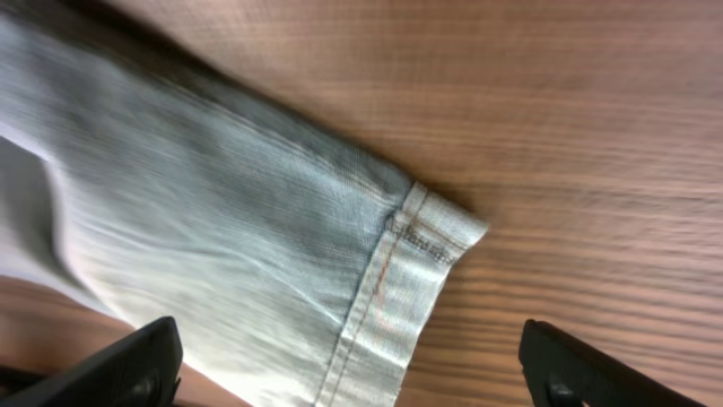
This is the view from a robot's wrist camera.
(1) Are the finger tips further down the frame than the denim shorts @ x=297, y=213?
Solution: Yep.
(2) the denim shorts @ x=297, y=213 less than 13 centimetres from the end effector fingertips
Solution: Yep.
